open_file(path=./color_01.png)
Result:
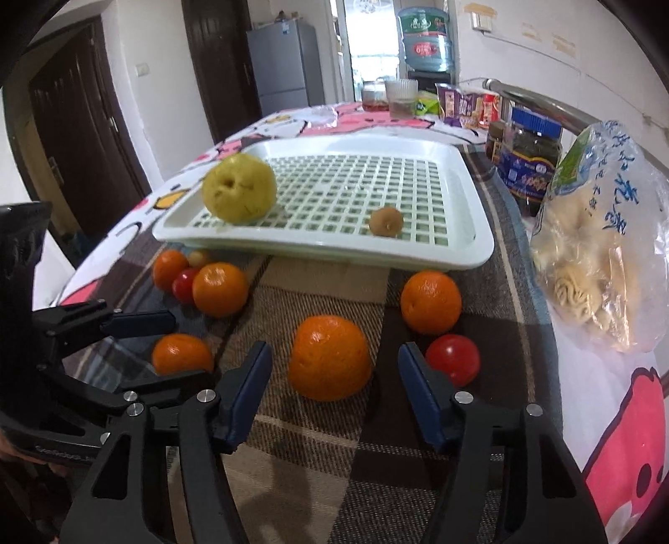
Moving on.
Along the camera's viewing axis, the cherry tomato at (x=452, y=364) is 0.114 m out.
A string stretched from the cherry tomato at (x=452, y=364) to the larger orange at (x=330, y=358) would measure 0.062 m.
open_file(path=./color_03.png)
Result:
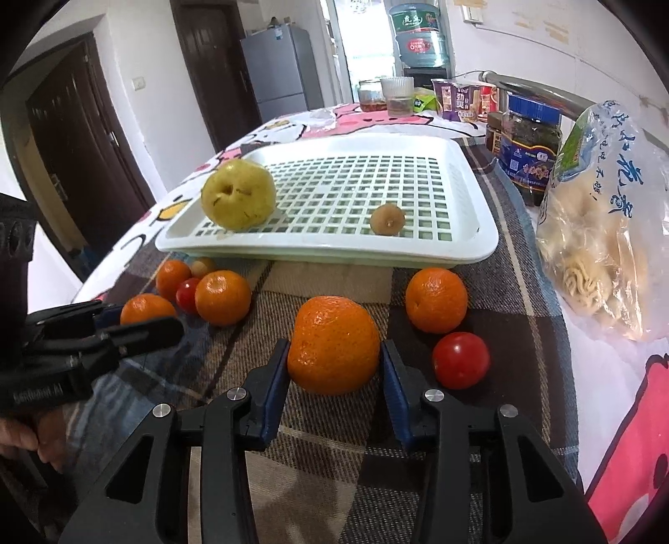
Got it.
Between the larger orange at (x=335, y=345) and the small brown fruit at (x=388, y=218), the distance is 0.118 m.
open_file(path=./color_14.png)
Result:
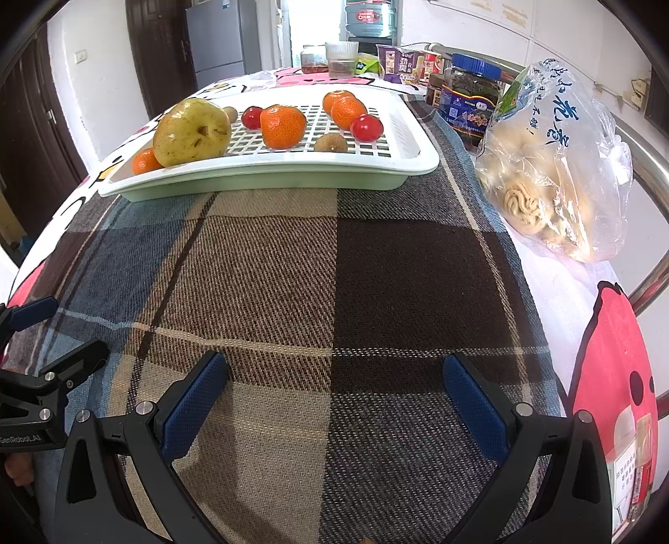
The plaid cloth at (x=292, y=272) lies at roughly 0.141 m from the camera.
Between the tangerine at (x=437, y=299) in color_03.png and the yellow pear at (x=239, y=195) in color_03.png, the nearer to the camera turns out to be the tangerine.
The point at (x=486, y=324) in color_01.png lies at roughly 0.149 m from the camera.
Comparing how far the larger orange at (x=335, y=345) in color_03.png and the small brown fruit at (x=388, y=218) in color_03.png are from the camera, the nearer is the larger orange.
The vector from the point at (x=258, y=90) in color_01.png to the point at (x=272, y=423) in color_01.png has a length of 2.697 m.
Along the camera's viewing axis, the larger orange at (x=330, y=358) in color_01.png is 0.109 m out.
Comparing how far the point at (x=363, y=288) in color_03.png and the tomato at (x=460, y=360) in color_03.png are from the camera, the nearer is the tomato at (x=460, y=360) in color_03.png.
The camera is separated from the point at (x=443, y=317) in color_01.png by 0.132 m.
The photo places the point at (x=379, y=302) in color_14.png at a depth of 0.130 m.
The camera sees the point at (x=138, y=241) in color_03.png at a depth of 0.336 m.
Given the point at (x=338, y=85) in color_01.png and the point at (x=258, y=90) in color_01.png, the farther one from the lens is the point at (x=338, y=85) in color_01.png.
